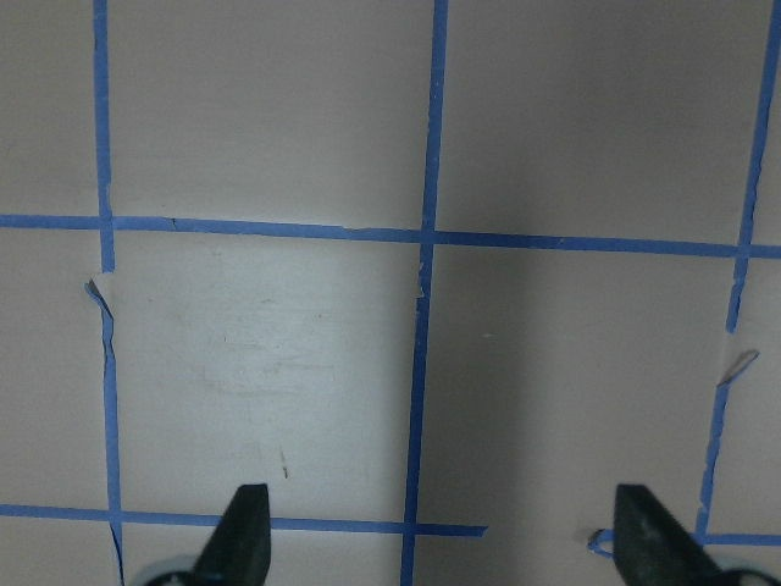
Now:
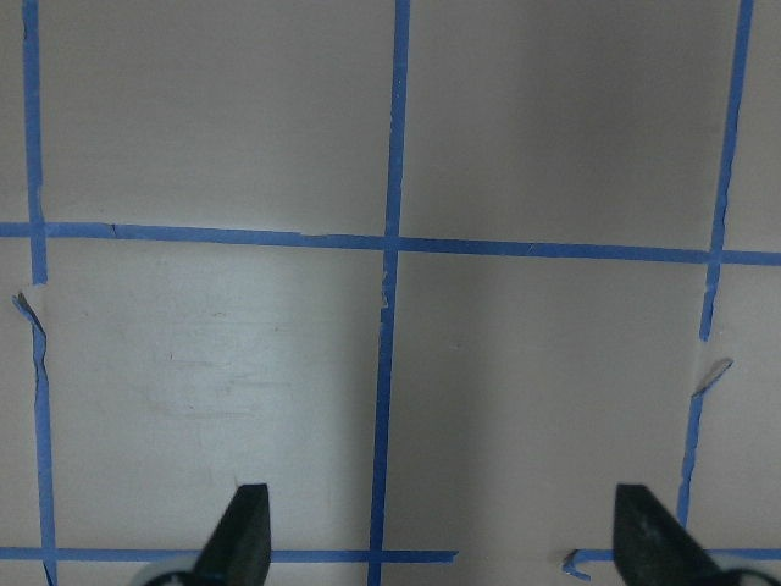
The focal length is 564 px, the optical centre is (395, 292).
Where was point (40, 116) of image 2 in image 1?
[109, 119]
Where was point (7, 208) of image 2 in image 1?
[79, 203]
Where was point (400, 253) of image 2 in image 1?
[436, 246]
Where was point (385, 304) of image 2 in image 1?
[421, 294]
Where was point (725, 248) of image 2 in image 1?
[753, 242]
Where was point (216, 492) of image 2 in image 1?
[264, 464]
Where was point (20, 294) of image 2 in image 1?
[91, 282]
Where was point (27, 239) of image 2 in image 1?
[97, 232]
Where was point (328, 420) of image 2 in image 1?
[367, 401]
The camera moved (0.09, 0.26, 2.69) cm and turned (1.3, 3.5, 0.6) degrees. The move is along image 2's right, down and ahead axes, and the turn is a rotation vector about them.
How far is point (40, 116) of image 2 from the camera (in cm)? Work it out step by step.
In image 1: (109, 119)
Lens distortion: small
With the camera's turn undone = (109, 119) rotated by (-1.3, -3.5, -0.6) degrees = (65, 131)
Shift in x = 65 - 40 = 25 px
Pixels from centre = 65 - 395 = -330 px
Depth = (focal length * move right - pixels from centre * move ahead) / shift = (564 * 0.09 - (-330) * 2.69) / 25 = (50.76 - (-887.7)) / 25 = 938.46 / 25 = 37.5 cm
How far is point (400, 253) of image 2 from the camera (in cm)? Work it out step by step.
In image 1: (436, 246)
Lens distortion: small
With the camera's turn undone = (436, 246) rotated by (-1.3, -3.5, -0.6) degrees = (401, 259)
Shift in y = 259 - 253 = 6 px, too small to triangulate
Depth ~ 40.5 cm
